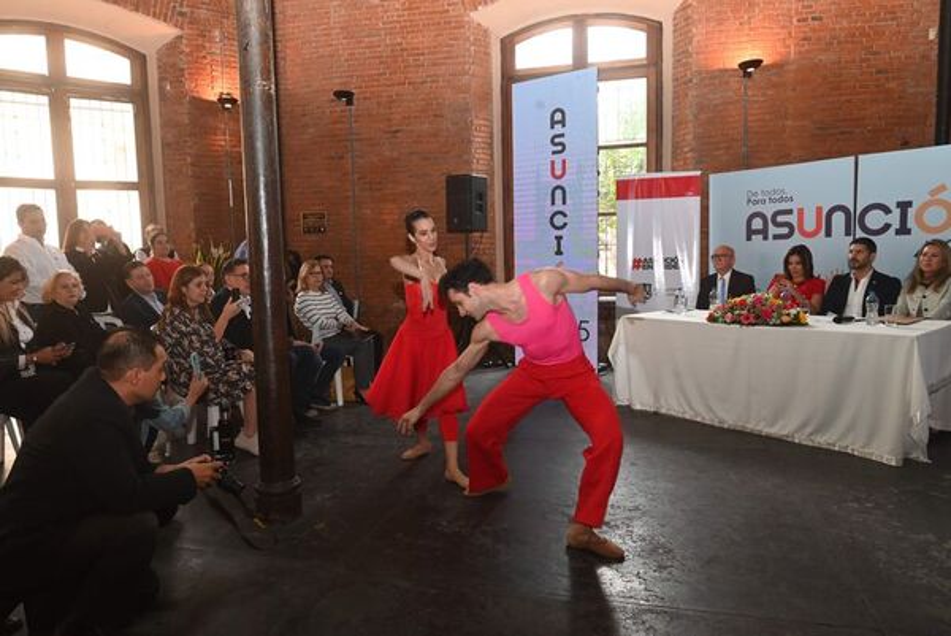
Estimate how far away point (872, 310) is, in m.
4.418
